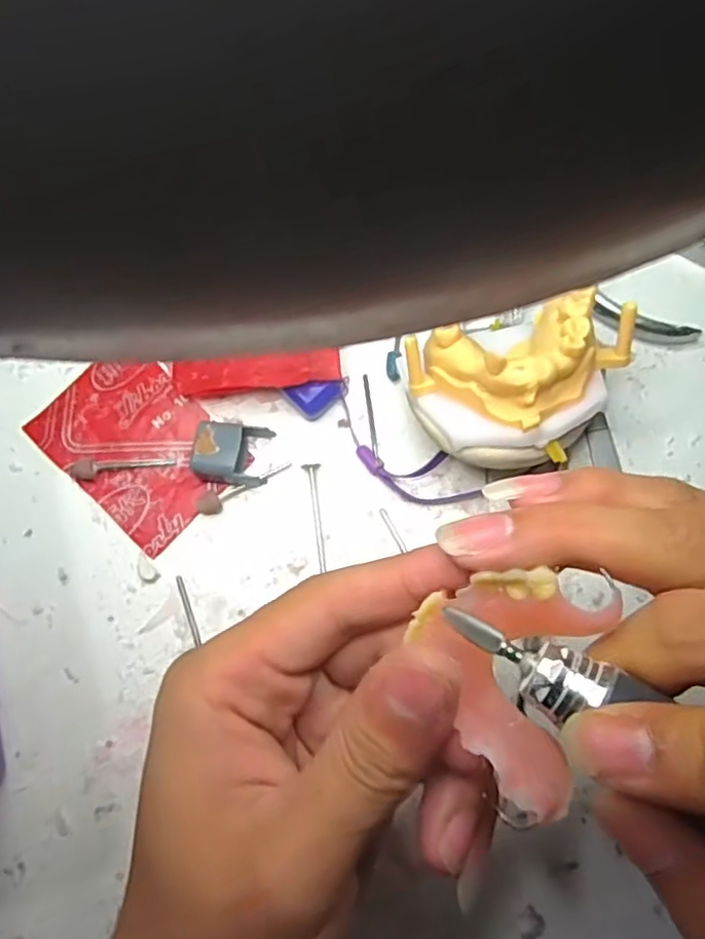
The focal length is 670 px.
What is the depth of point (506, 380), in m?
0.218
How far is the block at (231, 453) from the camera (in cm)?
27.5
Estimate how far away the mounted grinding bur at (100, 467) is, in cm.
28.1
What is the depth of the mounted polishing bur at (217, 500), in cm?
27.6
